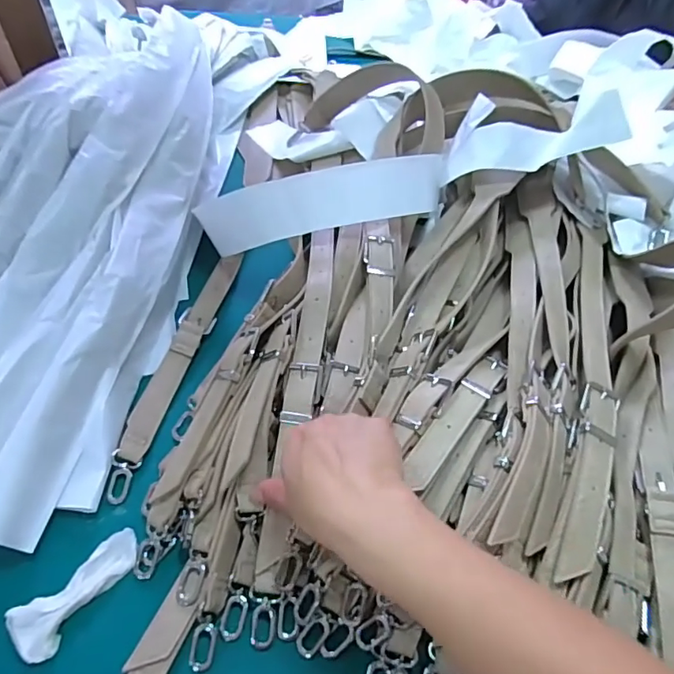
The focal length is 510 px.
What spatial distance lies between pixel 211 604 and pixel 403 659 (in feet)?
0.47

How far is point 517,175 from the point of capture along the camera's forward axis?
576mm

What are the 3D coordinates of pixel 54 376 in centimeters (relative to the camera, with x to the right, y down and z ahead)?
(-23.7, 3.3, 42.5)

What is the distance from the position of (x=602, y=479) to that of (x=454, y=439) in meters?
0.11

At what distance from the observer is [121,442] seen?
449 millimetres

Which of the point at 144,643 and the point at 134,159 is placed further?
the point at 134,159

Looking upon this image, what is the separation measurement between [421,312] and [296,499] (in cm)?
23.6

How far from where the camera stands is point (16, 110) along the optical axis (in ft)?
1.57

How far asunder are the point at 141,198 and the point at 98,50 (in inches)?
11.14

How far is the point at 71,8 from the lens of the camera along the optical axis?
81.5 centimetres

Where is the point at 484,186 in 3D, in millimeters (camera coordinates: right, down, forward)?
(168, -172, 581)

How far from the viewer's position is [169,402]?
488mm

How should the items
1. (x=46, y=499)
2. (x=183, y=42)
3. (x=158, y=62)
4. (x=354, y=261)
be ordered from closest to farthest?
1. (x=46, y=499)
2. (x=354, y=261)
3. (x=158, y=62)
4. (x=183, y=42)

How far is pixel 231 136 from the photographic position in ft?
2.56

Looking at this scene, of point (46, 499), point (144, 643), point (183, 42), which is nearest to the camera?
point (144, 643)

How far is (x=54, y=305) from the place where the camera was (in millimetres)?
451

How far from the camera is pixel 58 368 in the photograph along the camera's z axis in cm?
42.8

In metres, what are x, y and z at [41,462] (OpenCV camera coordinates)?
(-0.237, 0.101, 0.408)

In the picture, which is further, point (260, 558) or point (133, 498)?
point (133, 498)

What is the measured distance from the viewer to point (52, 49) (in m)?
0.57

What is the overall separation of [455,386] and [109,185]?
0.39m

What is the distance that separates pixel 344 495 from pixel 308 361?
16.9 cm

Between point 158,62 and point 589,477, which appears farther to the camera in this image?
point 158,62
